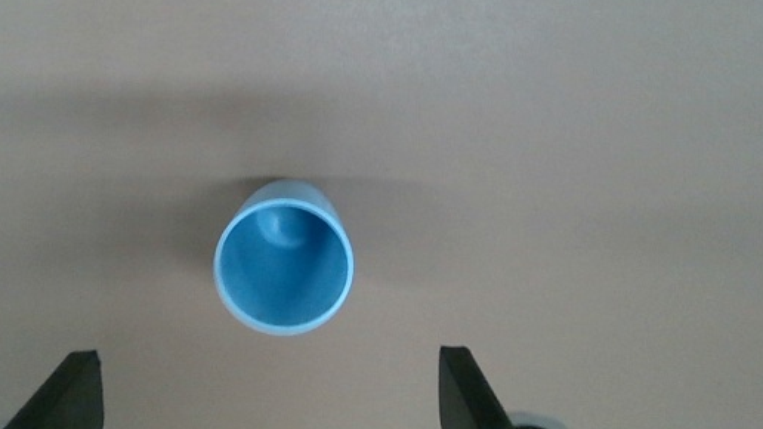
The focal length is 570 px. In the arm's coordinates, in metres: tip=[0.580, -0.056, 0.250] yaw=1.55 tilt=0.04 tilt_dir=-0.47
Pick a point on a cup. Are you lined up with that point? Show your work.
Cup: pixel (283, 262)
Going straight down, the gripper lands at: (295, 185)
Gap right in the image ≈ -0.009 m
Gap up in the image ≈ -0.052 m
Image right, in the arm's axes = (cos(yaw), sin(yaw)) = (cos(1.55), sin(1.55)) = (0.021, 1.000)
Image up, in the arm's axes = (-sin(yaw), cos(yaw)) = (-1.000, 0.021)
Move = gap right · image right + gap up · image up = -0.009 · (0.021, 1.000) + (-0.052) · (-1.000, 0.021) = (0.052, -0.010) m
Goal = tip + move = (0.580, -0.056) + (0.052, -0.010) = (0.632, -0.066) m
Distance to move = √(0.052² + (-0.010)²) = 0.053 m
Lined up (within 0.02 m)? 0.053 ≥ 0.02, so no
